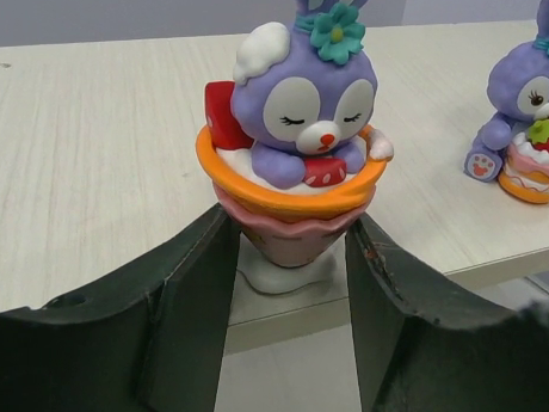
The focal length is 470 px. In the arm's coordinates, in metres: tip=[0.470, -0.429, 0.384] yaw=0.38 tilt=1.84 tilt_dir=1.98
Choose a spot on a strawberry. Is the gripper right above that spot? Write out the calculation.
Strawberry: pixel (546, 135)
Going straight down, the gripper lands at: (290, 215)
Error right in the image ~ 0.092 m
Error up in the image ~ 0.037 m
Image right, in the arm's axes = (cos(yaw), sin(yaw)) = (cos(0.38), sin(0.38)) = (0.929, 0.371)
Image up, in the arm's axes = (-sin(yaw), cos(yaw)) = (-0.371, 0.929)
Move = error right * image right + error up * image up = 0.092 * (0.929, 0.371) + 0.037 * (-0.371, 0.929) = (0.072, 0.069) m
Target = tip + move = (0.470, -0.429) + (0.072, 0.069) = (0.542, -0.360) m
Distance to move = sqrt(0.072**2 + 0.069**2) = 0.100 m
Lined up (within 0.02 m)? 0.100 >= 0.02, so no
